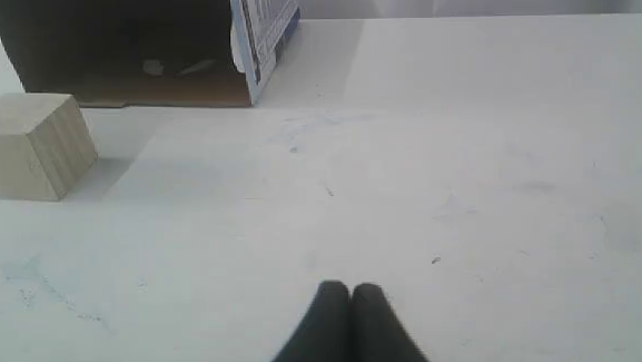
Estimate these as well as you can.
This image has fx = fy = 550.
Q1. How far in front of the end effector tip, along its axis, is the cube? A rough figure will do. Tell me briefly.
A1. The cube: 285 mm.

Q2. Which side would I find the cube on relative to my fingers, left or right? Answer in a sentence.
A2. For the cube, it's left.

